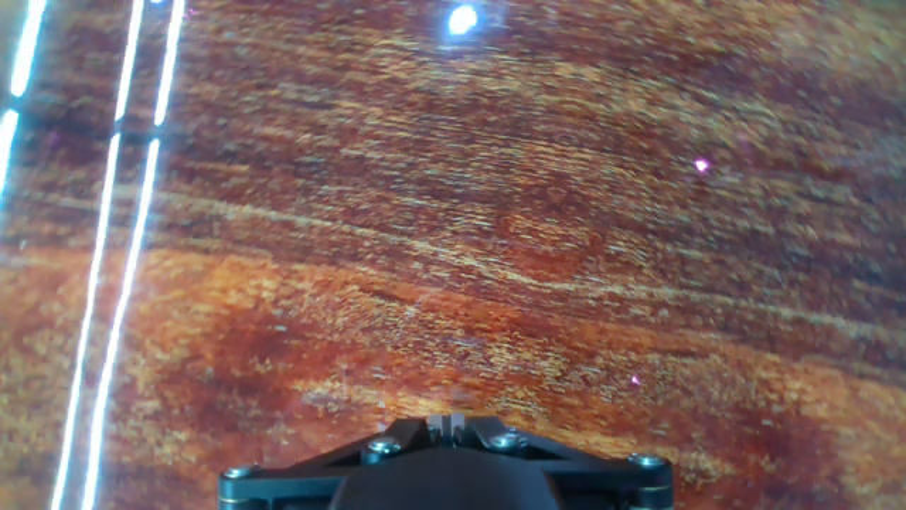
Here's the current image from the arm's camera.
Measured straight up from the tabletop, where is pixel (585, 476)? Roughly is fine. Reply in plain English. Its height is 15 centimetres.
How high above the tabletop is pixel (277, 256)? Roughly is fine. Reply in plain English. Its height is 0 centimetres.
